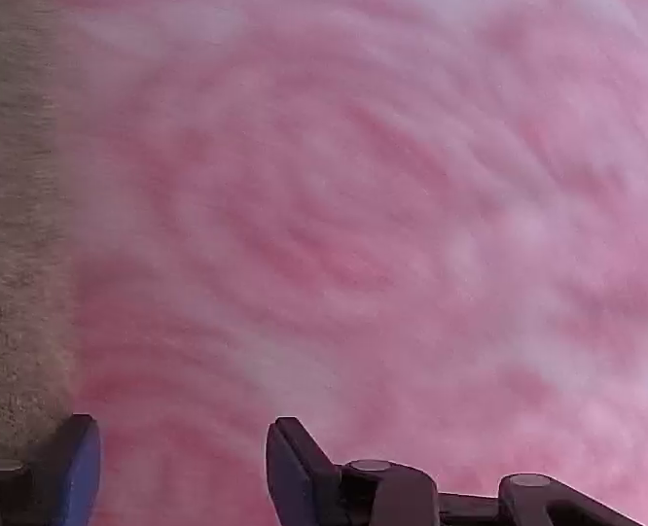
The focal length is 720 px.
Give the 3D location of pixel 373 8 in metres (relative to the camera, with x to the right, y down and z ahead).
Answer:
(0.021, -0.096, 0.264)

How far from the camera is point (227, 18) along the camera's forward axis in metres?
0.26

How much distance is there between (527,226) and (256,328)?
0.324 feet

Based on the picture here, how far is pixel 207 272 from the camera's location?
8.75 inches

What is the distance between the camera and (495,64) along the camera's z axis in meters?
0.26

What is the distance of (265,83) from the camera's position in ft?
0.81

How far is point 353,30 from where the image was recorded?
0.851 ft

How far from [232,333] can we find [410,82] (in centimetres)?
11.1

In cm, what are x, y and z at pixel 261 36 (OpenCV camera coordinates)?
(-2.1, -8.2, 25.4)

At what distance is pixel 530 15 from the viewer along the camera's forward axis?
0.28 metres

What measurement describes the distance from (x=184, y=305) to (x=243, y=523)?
68mm

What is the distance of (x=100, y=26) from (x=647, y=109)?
216 mm

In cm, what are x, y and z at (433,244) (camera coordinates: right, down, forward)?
(3.6, -0.6, 23.5)

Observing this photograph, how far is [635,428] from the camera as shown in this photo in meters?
0.22

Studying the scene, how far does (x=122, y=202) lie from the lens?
0.742 ft

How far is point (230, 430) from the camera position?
0.21 meters

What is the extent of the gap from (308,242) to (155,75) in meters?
0.08
